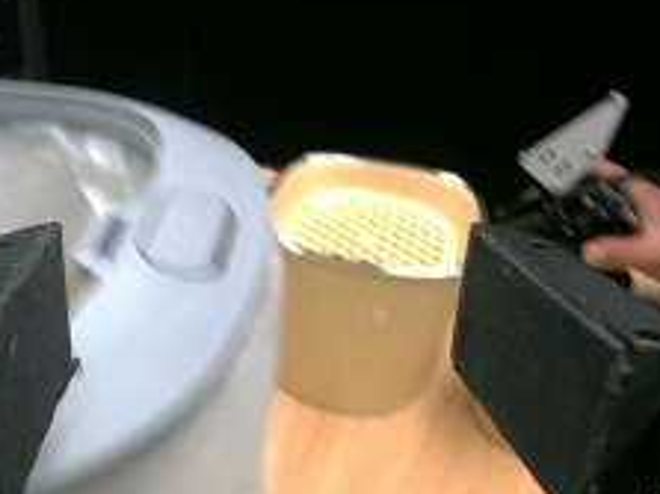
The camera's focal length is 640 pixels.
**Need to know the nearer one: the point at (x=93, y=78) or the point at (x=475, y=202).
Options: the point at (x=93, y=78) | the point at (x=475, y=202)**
the point at (x=475, y=202)

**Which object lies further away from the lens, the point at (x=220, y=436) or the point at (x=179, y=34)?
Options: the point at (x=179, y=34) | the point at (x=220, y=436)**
the point at (x=179, y=34)

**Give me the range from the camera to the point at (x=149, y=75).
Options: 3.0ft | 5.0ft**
5.0ft

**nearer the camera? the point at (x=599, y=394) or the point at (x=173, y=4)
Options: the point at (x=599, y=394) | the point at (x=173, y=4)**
the point at (x=599, y=394)

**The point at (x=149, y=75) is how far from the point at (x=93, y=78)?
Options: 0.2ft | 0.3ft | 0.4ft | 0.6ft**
0.6ft

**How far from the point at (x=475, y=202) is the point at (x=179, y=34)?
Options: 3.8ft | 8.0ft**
3.8ft

